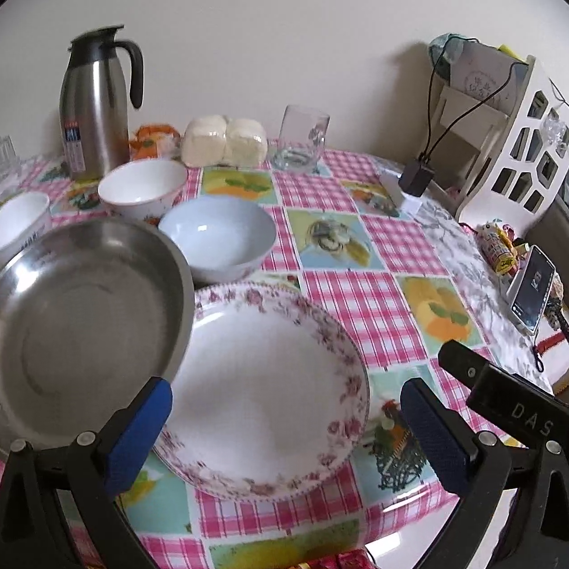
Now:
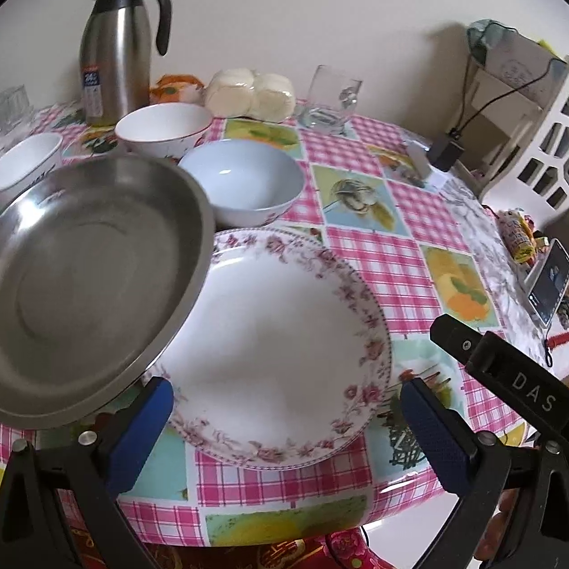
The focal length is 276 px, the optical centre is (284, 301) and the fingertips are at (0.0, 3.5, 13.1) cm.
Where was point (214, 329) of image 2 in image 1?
[202, 381]
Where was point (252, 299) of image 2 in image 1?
[235, 350]
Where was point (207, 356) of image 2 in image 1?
[198, 405]
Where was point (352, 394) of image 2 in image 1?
[335, 429]
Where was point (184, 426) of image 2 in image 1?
[182, 468]
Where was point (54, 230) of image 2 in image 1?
[49, 292]
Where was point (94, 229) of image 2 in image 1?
[86, 291]
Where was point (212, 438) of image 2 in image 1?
[209, 478]
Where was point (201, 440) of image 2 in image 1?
[199, 479]
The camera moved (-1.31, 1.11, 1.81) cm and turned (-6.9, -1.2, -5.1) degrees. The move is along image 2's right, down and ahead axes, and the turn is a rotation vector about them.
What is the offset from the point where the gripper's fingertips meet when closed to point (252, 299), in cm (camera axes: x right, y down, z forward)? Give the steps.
In image 1: (235, 350)
Lens distortion: small
Without the rotation = (235, 350) rotated by (6.9, 1.2, 5.1) degrees = (239, 312)
Shift in x = 239 − 252 = -13 px
Pixels from centre = 239 − 284 = -45 px
Depth = (focal length × move right − pixels from centre × move ahead) ÷ shift = (276 × (-1.31) − (-45) × 1.81) ÷ (-13) = (-361.56 − (-81.45)) ÷ (-13) = -280.11 ÷ (-13) = 21.5 cm
Right of the camera = (x − centre x) × depth ÷ focal length = (252 − 284) × 21.5 ÷ 276 = -2.5 cm
Down from the camera = (y − centre y) × depth ÷ focal length = (299 − 301) × 21.5 ÷ 276 = -0.2 cm
From the fingertips = (right, down, depth) − fingertips = (-2.5, -0.2, 21.5) − (0.0, 3.5, 13.1) = (-2.5, -3.7, 8.4) cm
Is that point where the fingertips would close? no
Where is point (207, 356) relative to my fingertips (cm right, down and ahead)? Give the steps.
In image 1: (198, 405)
Lens distortion: too large to triangulate
Depth by eye ≈ 18.4 cm
Right of the camera ≈ -5.4 cm
Down from the camera ≈ 3.8 cm
From the fingertips = (right, down, depth) − fingertips = (-5.4, 3.8, 18.4) − (0.0, 3.5, 13.1) = (-5.4, 0.3, 5.3) cm
Is that point where the fingertips would close? no
